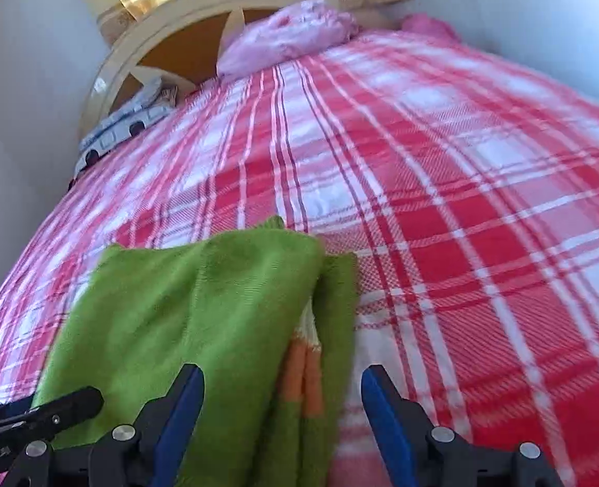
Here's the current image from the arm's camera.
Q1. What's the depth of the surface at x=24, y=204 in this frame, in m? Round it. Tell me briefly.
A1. The surface at x=24, y=204 has a depth from the camera of 1.38m.

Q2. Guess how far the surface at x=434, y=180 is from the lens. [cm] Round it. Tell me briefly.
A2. The z-distance from the camera to the surface at x=434, y=180 is 21cm.

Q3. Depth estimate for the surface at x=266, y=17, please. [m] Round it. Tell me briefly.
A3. The surface at x=266, y=17 is at a depth of 1.25m.

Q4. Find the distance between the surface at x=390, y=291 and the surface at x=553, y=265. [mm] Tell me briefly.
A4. The 3D distance between the surface at x=390, y=291 and the surface at x=553, y=265 comes to 89mm.

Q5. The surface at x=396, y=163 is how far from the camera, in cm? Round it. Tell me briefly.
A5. The surface at x=396, y=163 has a depth from the camera of 25cm.

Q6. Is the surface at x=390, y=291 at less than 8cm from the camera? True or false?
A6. False

